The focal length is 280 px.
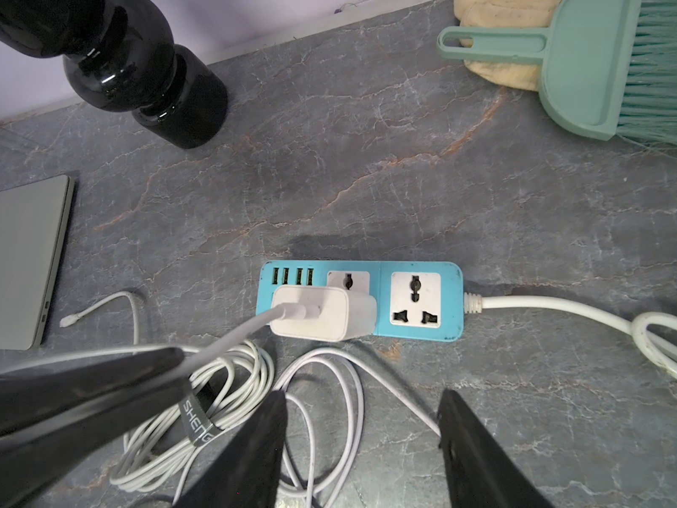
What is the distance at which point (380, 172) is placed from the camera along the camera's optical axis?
249 millimetres

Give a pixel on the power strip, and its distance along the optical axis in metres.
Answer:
(381, 303), 0.199 metres

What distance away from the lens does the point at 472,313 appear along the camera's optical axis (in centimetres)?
20.1

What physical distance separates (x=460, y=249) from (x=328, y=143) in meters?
0.154

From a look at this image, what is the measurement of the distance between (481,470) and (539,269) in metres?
0.170

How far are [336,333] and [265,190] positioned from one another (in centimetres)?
19.1

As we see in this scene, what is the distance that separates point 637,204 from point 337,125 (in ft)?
0.779

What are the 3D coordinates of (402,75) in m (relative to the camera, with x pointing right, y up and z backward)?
(0.060, 0.155, -0.258)

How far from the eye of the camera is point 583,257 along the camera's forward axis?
0.181 m

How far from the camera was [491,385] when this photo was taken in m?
0.190

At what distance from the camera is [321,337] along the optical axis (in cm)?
15.0

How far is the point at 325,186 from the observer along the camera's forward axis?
26.8cm

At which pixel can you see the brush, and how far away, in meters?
[588,65], 0.186 meters

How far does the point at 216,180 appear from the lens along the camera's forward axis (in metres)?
0.323

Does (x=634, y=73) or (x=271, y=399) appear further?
(x=634, y=73)

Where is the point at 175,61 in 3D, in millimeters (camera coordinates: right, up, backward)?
(-159, 177, -288)

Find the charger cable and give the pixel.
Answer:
[232, 338]

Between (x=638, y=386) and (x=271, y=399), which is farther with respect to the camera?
(x=638, y=386)

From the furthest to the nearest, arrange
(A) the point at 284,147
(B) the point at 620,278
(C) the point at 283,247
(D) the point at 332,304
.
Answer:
(A) the point at 284,147, (C) the point at 283,247, (B) the point at 620,278, (D) the point at 332,304

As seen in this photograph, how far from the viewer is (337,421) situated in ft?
0.740
